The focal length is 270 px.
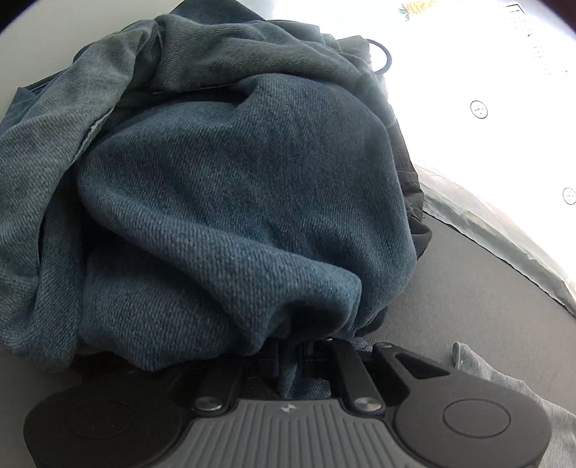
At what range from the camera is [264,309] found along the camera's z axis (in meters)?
0.071

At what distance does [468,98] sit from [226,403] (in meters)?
0.425

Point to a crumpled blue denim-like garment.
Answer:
(230,187)

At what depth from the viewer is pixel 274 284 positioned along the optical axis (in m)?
0.071

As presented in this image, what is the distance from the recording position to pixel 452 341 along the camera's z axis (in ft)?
0.626

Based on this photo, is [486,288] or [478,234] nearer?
[486,288]

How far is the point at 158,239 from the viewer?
2.64 inches

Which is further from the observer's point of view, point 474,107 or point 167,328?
point 474,107

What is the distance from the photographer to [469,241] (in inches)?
12.30

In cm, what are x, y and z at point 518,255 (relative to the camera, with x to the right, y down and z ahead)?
(33.5, -1.2, 28.3)

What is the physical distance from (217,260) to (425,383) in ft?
0.219

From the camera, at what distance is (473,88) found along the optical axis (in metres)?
0.243

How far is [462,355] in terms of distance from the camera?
0.564 feet

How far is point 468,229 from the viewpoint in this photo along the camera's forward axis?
326mm

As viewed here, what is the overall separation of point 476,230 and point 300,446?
0.396 meters

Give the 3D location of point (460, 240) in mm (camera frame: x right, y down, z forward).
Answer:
(235, -31, 311)

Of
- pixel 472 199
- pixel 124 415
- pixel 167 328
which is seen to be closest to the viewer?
pixel 124 415

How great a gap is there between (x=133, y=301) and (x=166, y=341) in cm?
1.5
